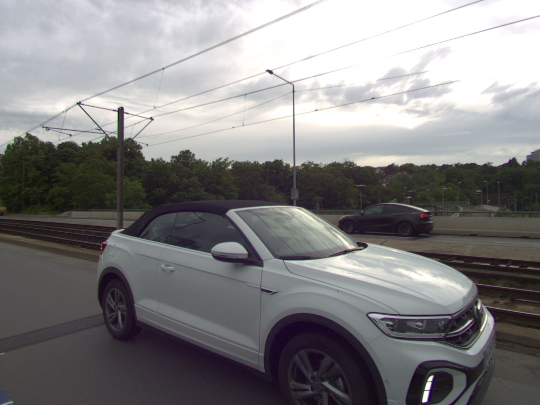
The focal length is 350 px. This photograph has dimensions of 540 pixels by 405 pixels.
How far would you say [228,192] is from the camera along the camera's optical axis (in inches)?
2660

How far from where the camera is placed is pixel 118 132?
17.1 m

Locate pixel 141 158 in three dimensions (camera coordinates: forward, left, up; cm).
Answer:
(7781, 2927, 970)

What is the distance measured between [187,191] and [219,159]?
847 centimetres

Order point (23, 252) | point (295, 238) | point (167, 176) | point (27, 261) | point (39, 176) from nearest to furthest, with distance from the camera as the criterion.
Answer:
point (295, 238)
point (27, 261)
point (23, 252)
point (167, 176)
point (39, 176)

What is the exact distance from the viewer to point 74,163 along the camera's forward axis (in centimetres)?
6710

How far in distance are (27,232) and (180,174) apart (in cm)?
3953

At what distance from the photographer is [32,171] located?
62.8 meters

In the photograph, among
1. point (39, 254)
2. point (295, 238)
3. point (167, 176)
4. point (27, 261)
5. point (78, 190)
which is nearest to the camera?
point (295, 238)

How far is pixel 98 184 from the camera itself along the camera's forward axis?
56.3m

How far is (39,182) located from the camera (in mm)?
62929

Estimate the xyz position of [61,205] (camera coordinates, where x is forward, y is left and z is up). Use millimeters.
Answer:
(59672, 36828, -591)

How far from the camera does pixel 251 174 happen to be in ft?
235

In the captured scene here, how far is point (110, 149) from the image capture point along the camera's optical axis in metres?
72.8

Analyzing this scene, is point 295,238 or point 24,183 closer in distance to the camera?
point 295,238

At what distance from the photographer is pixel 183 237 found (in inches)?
190

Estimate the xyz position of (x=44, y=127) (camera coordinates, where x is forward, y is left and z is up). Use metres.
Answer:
(14.62, 9.80, 3.16)

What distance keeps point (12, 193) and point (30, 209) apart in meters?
5.48

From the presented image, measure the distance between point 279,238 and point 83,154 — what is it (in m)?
76.2

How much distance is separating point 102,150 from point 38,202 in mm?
20712

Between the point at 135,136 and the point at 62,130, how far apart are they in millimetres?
3469

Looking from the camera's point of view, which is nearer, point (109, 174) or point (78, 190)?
point (78, 190)

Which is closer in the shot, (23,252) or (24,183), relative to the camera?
(23,252)
